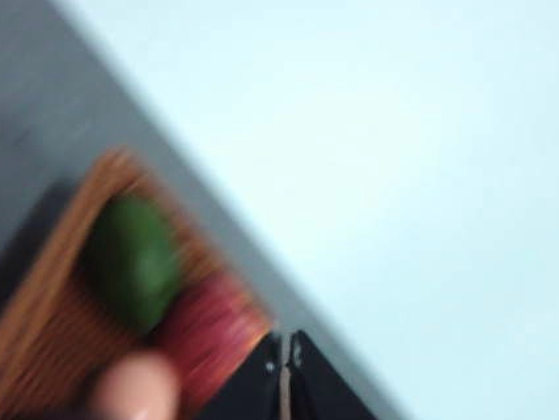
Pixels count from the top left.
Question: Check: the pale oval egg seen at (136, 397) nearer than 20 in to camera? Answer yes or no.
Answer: Yes

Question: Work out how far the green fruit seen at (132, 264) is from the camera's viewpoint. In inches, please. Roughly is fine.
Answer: 14 in

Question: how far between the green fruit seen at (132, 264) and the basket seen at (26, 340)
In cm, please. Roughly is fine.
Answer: 14 cm

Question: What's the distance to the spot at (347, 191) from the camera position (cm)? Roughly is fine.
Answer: 79 cm

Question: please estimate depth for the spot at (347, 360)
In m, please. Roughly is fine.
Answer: 0.82 m

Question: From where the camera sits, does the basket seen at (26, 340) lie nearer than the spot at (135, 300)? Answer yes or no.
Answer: Yes

